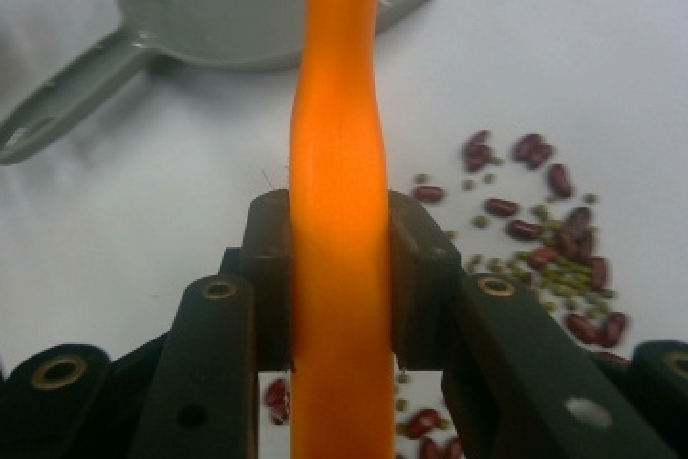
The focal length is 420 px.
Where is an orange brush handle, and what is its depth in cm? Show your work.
Position in the image: (339, 207)
Edges: (293, 229), (387, 229)
Apparent size = 387 - 293 = 94 px
Actual size ≈ 1.9 cm
Depth = focal length * actual size / apparent size = 420 * 1.9 / 94 = 8.5 cm
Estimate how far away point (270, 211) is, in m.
0.096
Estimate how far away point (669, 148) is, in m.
0.193
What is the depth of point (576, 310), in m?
0.176
